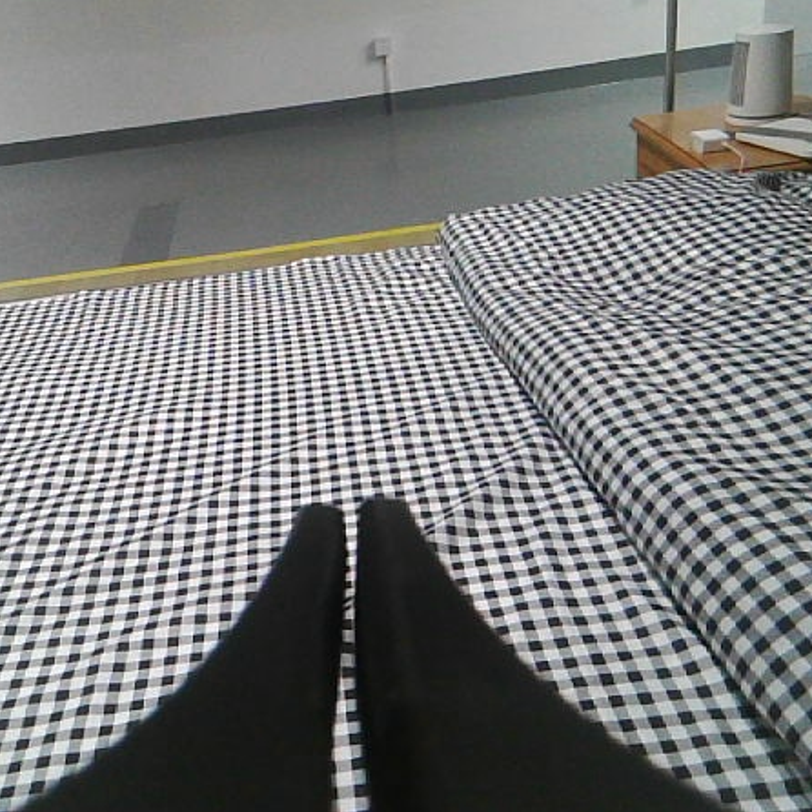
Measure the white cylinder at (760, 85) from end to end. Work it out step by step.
Actual size: about 18.3 cm
Edges: (759, 118), (763, 25)
Apparent size = sqrt((763 - 759)^2 + (118 - 25)^2) = 93 px
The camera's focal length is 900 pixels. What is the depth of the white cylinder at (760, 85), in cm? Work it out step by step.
Depth = focal length * actual size / apparent size = 900 * 18.3 / 93 = 177.1 cm
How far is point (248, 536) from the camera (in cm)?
85.7
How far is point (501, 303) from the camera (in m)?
1.15
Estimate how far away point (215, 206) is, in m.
3.66
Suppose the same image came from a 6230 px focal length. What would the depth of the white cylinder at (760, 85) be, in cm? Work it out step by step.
Depth = focal length * actual size / apparent size = 6230 * 18.3 / 93 = 1225.9 cm
